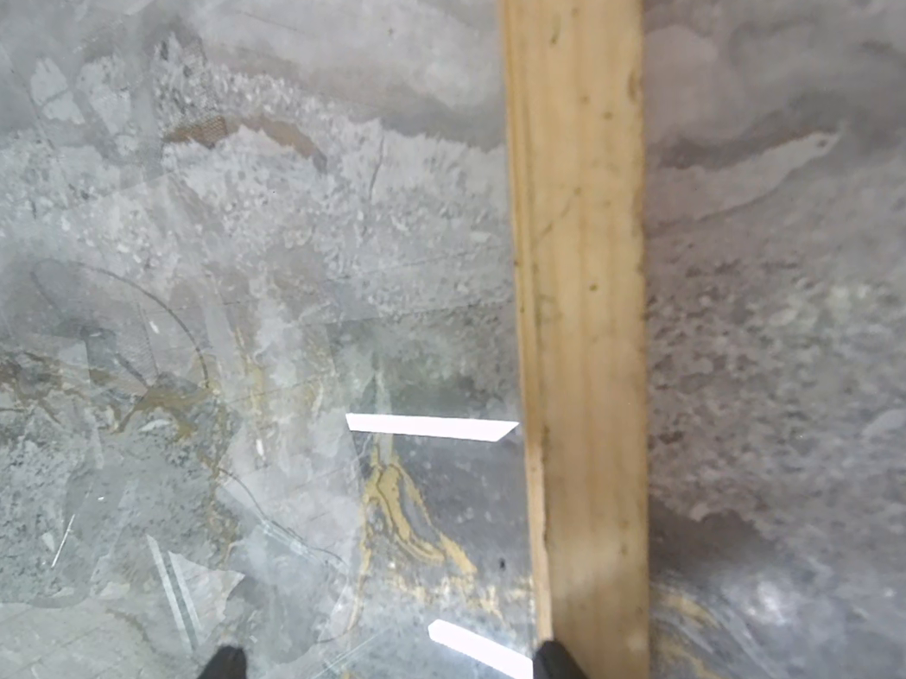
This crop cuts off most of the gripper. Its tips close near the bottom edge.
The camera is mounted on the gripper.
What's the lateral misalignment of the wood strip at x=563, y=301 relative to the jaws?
2.7 centimetres right
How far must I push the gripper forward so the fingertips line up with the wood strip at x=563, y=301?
About 1.8 centimetres
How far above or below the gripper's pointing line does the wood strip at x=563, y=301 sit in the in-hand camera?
5.4 centimetres up
